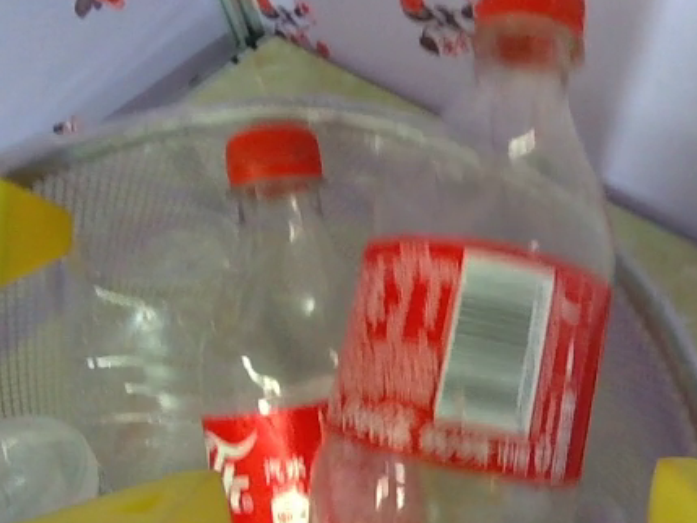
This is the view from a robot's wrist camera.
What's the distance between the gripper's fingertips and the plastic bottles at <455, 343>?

Close to 39 mm.

